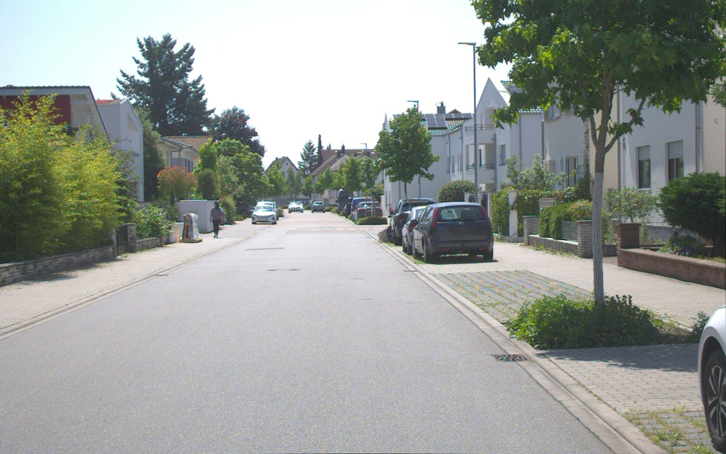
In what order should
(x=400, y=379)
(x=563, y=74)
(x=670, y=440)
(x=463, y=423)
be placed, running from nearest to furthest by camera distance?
1. (x=670, y=440)
2. (x=463, y=423)
3. (x=400, y=379)
4. (x=563, y=74)

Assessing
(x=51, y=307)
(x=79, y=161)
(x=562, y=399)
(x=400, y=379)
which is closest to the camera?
(x=562, y=399)

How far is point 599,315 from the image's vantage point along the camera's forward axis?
13.5m

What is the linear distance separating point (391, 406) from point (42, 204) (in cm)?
1976

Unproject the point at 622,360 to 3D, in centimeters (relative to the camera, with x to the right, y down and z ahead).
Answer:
(239, 125, 1180)

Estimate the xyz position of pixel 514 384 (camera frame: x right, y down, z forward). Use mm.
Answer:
(1259, 1319, 10602)

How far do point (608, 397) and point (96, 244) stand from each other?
26.6 metres

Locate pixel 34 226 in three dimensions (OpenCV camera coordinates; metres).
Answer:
(-7.00, 0.08, 27.82)

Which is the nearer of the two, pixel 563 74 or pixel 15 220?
pixel 563 74

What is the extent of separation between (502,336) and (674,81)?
10.9 ft

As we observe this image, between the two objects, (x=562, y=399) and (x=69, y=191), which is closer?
(x=562, y=399)

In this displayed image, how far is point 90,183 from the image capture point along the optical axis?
3279cm

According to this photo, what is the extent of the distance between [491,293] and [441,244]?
38.6 feet

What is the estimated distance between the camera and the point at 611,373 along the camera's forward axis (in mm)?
11022

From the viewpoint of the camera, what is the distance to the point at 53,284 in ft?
81.4

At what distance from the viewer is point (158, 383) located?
10725 mm

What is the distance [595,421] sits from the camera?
29.0ft

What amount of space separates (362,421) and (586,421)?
1539mm

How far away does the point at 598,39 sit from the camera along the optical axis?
42.5 feet

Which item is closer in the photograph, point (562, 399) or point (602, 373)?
point (562, 399)

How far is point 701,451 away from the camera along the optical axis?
298 inches

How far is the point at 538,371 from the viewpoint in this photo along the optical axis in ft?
37.6

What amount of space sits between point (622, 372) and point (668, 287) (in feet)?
31.5
